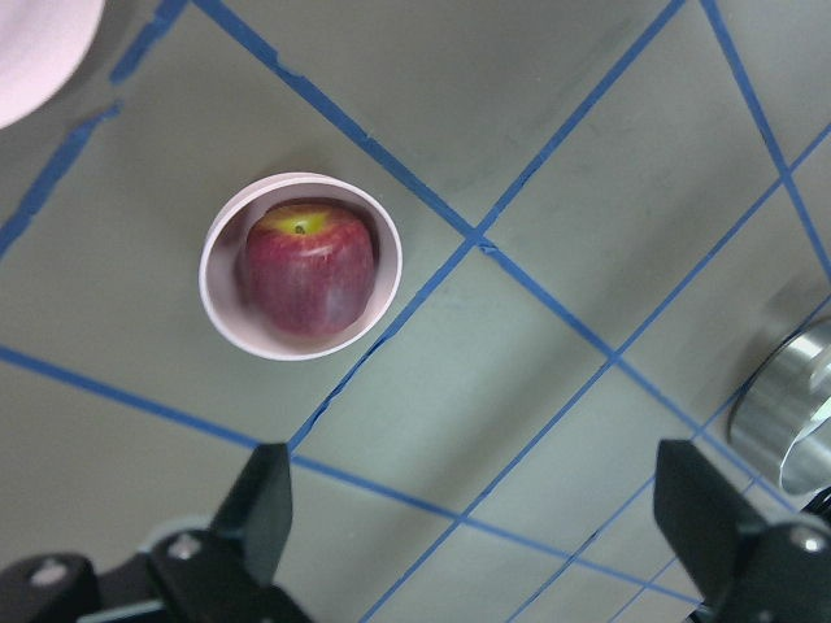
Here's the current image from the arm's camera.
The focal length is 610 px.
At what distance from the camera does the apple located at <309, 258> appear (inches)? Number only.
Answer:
13.4
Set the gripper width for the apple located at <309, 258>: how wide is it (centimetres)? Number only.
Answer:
7.5
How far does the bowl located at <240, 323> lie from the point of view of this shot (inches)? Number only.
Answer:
14.7
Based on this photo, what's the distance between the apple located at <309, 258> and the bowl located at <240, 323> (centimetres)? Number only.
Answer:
6.8
